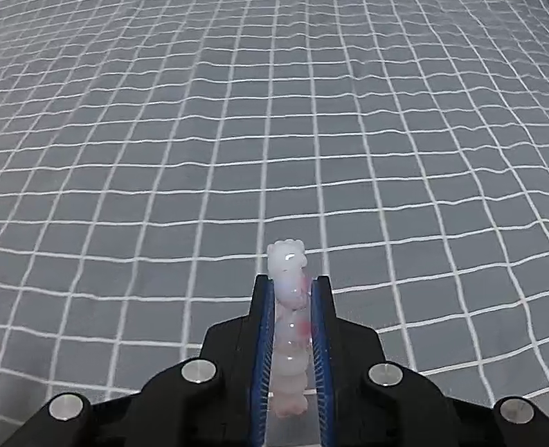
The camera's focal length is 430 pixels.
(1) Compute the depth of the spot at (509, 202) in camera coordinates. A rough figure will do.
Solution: ~34 centimeters.
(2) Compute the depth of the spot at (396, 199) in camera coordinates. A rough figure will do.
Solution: ~36 centimeters.
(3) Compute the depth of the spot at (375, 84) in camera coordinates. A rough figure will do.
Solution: ~48 centimeters.
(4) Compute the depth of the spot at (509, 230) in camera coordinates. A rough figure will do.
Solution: ~32 centimeters.
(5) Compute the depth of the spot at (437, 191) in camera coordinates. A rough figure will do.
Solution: ~36 centimeters.
